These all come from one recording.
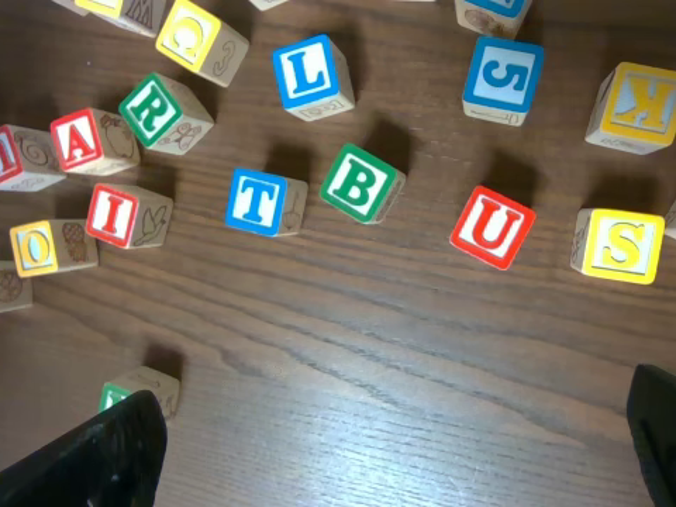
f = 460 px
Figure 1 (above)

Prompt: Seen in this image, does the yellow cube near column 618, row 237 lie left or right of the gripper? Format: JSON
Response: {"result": "right"}

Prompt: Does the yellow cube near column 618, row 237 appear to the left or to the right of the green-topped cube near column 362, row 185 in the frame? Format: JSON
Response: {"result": "right"}

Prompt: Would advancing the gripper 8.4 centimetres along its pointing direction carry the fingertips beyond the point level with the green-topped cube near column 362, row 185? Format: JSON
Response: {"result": false}

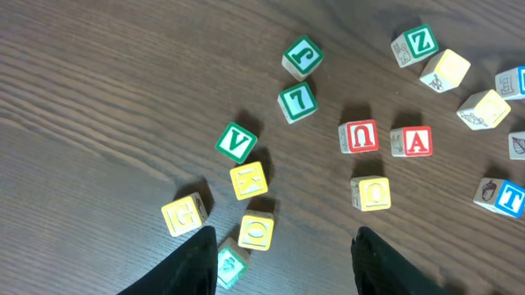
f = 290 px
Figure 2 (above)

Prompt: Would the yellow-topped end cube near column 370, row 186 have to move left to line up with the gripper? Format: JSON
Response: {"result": true}

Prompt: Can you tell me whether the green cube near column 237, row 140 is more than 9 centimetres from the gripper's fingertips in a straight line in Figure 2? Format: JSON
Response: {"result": true}

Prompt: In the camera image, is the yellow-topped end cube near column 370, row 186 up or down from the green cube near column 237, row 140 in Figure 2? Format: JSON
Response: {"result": "down"}

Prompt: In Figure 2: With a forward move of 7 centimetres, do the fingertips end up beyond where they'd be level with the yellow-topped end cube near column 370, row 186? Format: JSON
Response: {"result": false}

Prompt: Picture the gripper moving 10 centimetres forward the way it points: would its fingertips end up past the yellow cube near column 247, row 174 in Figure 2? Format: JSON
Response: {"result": false}

